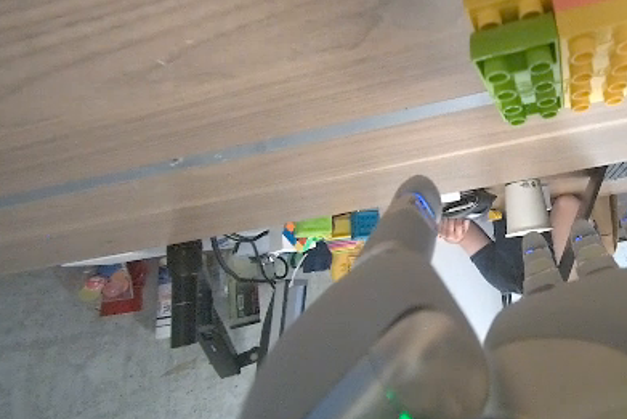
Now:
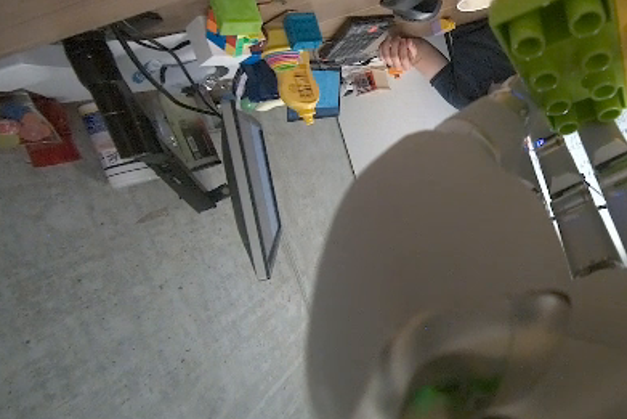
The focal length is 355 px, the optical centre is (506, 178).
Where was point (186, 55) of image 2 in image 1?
[261, 240]
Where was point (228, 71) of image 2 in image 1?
[292, 254]
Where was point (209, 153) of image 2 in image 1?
[252, 312]
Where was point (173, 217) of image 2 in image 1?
[198, 370]
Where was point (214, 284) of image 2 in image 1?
out of view
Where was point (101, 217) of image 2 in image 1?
[134, 368]
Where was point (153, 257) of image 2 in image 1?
[162, 417]
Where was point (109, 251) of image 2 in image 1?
[125, 408]
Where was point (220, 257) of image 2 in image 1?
out of view
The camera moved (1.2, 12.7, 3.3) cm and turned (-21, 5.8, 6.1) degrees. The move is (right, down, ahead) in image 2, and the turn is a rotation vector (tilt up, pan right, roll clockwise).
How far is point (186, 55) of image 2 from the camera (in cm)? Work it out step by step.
Match in image 1: (261, 240)
Lens distortion: small, but non-square pixels can throw off triangulation
Estimated depth ≈ 68.8 cm
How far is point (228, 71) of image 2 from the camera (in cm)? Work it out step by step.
Match in image 1: (292, 254)
Lens distortion: small, but non-square pixels can throw off triangulation
Estimated depth ≈ 81.5 cm
